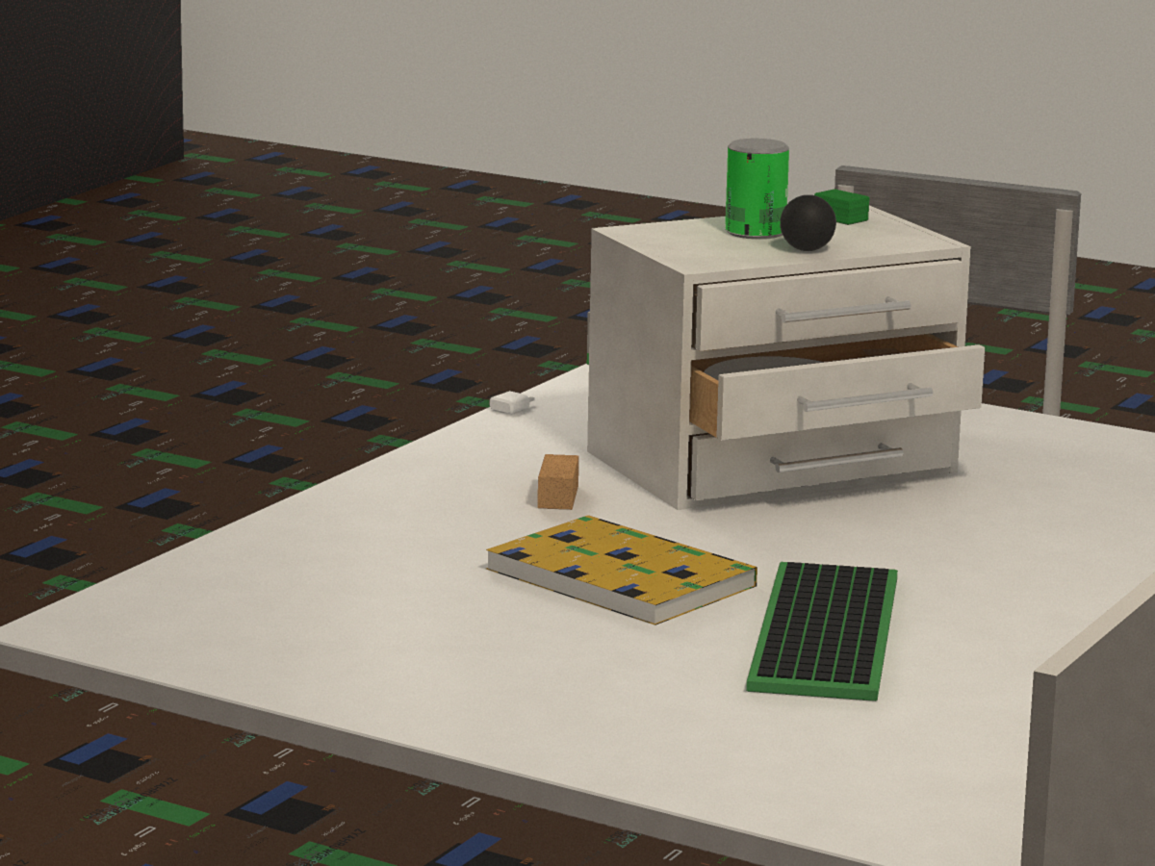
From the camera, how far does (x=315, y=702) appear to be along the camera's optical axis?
2926 millimetres

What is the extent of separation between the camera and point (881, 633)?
3096mm

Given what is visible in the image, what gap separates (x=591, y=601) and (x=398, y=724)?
0.390m

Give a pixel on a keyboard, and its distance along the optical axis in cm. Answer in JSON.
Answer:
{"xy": [824, 631], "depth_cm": 309.8}

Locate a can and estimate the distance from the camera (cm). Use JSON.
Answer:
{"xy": [756, 188], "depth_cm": 358.4}

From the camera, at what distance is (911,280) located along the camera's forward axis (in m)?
3.551

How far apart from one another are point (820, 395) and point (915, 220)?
1617 mm

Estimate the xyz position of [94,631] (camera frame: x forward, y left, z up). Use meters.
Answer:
(3.100, 0.499, -0.206)

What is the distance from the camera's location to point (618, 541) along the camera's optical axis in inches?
131.18

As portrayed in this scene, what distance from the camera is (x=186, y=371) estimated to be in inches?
270.62

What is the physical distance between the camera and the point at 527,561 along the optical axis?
10.703ft

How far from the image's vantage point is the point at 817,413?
3.475m

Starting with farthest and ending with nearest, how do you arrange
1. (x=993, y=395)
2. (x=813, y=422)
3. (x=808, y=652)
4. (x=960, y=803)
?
1. (x=993, y=395)
2. (x=813, y=422)
3. (x=808, y=652)
4. (x=960, y=803)

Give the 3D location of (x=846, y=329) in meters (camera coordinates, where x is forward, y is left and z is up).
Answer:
(3.530, -0.317, 0.122)

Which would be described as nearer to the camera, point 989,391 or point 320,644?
point 320,644

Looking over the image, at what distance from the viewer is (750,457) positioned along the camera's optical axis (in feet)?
11.554

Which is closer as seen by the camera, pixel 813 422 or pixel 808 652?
pixel 808 652

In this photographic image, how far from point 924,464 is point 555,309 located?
388.6cm

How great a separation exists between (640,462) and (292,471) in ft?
8.754
